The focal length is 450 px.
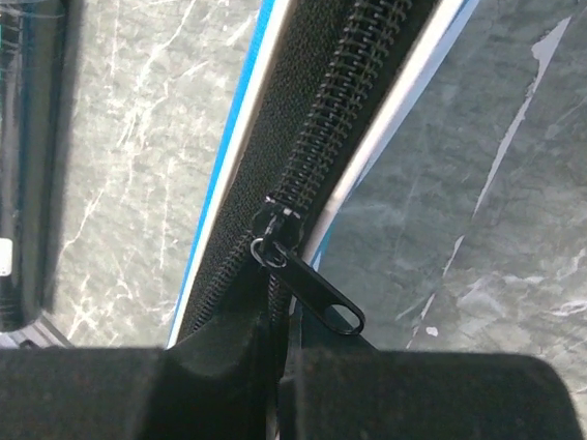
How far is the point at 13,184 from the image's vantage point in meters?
0.423

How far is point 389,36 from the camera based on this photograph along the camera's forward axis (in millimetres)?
85

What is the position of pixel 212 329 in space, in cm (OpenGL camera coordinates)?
(-1.6, -2.2, -8.9)

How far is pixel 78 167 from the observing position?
0.436 metres

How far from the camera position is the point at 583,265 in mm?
214

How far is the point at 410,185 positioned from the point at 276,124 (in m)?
0.171

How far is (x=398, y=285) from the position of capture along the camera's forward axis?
0.272 meters

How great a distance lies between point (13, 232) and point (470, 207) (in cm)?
42.2

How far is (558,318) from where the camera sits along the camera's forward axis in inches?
8.86

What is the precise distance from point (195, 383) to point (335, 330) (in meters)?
0.049

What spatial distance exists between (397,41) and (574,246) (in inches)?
7.12

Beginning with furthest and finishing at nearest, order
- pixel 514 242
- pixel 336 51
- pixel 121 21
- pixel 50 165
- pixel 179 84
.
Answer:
pixel 50 165 > pixel 121 21 > pixel 179 84 > pixel 514 242 > pixel 336 51

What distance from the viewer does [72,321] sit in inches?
19.59

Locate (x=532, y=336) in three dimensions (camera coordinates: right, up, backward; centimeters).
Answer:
(12.7, -6.2, -23.4)

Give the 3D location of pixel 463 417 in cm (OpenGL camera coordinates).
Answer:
(1.2, -1.3, -3.0)

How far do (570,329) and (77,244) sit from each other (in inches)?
17.11

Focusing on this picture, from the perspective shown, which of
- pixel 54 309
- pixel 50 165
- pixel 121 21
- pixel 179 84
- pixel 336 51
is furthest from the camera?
pixel 54 309

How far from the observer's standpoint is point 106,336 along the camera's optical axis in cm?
46.6

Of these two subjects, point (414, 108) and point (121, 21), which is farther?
point (121, 21)

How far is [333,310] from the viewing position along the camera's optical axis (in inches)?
3.90

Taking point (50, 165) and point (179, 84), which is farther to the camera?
point (50, 165)

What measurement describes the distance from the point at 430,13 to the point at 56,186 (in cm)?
46.6

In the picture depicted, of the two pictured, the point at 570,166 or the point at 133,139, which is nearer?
the point at 570,166
